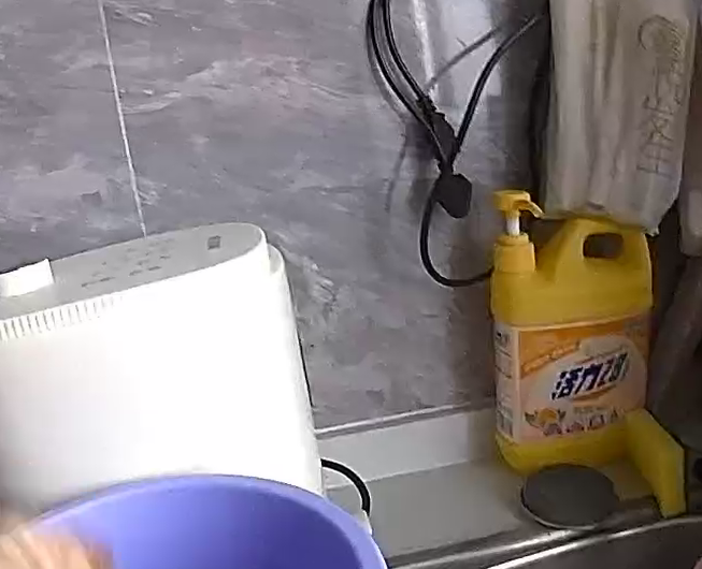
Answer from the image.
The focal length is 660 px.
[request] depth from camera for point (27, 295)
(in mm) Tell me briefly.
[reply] Roughly 345mm from the viewpoint.
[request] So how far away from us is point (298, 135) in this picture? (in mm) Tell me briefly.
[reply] About 523mm from the camera.
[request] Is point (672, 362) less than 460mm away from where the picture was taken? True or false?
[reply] false
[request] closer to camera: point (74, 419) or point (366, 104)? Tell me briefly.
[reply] It's point (74, 419).
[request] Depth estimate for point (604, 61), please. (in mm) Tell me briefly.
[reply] 480mm or so.
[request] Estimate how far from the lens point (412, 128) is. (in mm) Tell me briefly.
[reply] It's about 537mm away.
